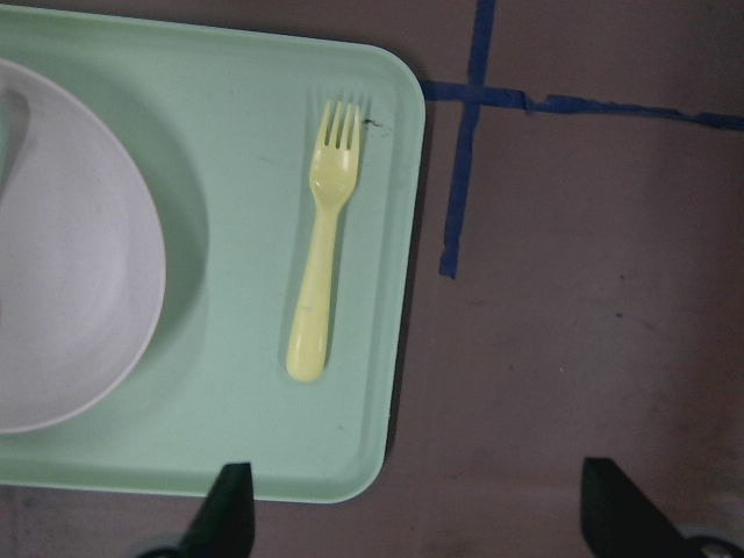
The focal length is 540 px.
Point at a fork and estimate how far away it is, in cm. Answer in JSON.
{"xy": [322, 267], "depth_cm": 30.6}
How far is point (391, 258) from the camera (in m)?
0.312
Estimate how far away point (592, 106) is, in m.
0.305
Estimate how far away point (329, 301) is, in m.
0.311
